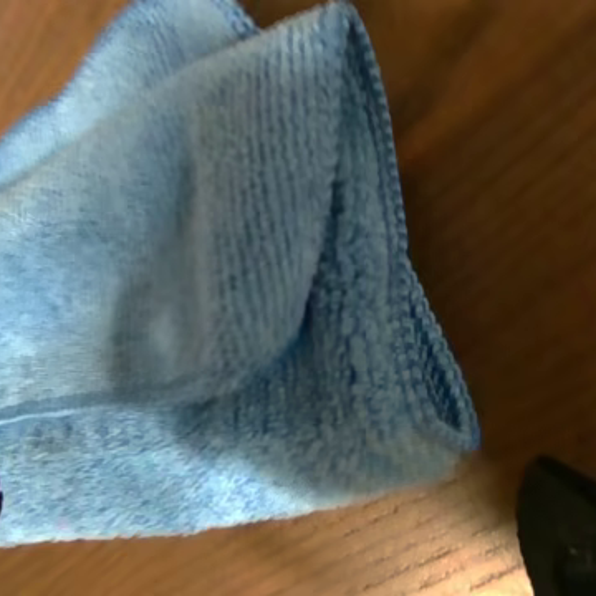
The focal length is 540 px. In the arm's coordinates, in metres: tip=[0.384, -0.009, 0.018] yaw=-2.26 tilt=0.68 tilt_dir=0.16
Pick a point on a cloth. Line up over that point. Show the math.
Cloth: at (139, 313)
Going straight down, the gripper lands at: (297, 467)
Offset right in the image ≈ -0.043 m
Offset up in the image ≈ 0.030 m
Image right, in the arm's axes = (cos(yaw), sin(yaw)) = (cos(-2.26), sin(-2.26)) = (-0.636, -0.772)
Image up, in the arm's axes = (-sin(yaw), cos(yaw)) = (0.772, -0.636)
Move = offset right * image right + offset up * image up = -0.043 * (-0.636, -0.772) + 0.030 * (0.772, -0.636) = (0.051, 0.014) m
Goal = tip + move = (0.384, -0.009) + (0.051, 0.014) = (0.435, 0.005) m
Distance to move = sqrt(0.051^2 + 0.014^2) = 0.053 m
Lined up to begin with (within 0.02 m)? 0.053 >= 0.02, so no
